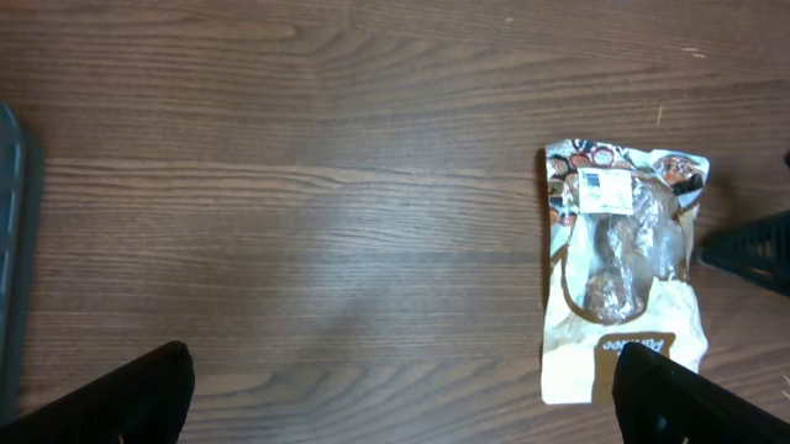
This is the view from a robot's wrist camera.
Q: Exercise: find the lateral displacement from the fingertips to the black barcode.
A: Approximately 17.8 cm to the right.
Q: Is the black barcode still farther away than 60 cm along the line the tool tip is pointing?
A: No.
